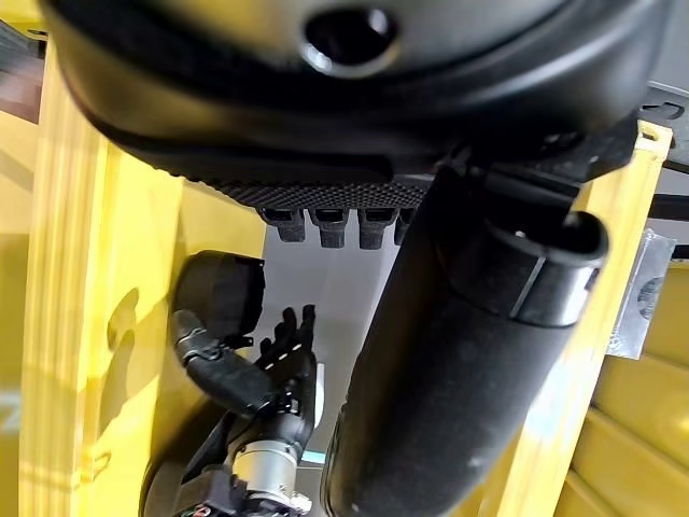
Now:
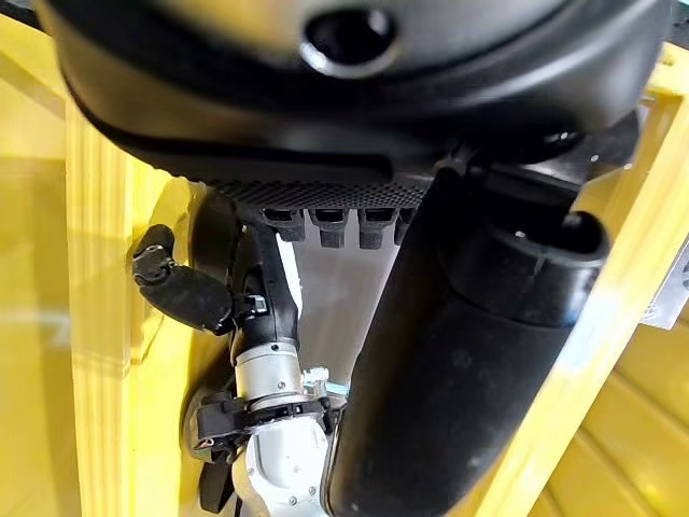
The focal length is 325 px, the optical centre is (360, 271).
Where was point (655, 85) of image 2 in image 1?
hidden
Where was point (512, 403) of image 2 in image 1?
on the gripper
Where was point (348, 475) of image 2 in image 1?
on the gripper
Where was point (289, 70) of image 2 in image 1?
on the gripper
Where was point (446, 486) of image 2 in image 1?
on the gripper
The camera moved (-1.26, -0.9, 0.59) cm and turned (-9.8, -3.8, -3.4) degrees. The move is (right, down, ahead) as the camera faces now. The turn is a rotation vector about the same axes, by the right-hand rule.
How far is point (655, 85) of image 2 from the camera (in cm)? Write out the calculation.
Same point in image 1: hidden, so can't triangulate
Estimated depth ≈ 22.0 cm
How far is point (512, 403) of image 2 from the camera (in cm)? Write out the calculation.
Same point in image 1: it moves with the camera, so can't triangulate
Estimated depth ≈ 6.6 cm
